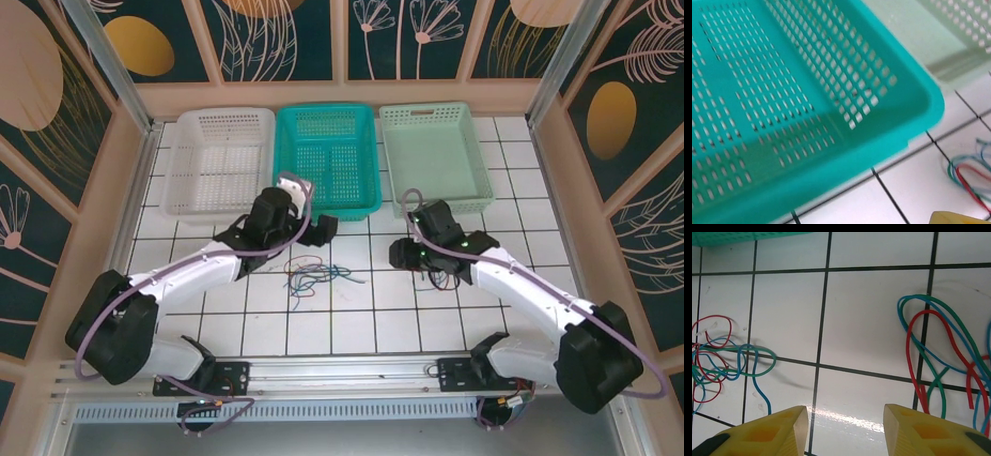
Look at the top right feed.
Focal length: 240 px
lateral move to align with the teal basket at (796,189) (cm; positive means left): +0.7
fingertip plane to the teal basket at (796,189) (cm): 3.3
